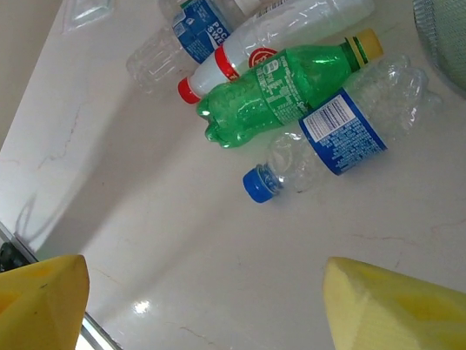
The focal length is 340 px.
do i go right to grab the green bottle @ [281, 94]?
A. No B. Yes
B
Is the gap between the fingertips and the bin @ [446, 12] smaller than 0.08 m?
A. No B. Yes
A
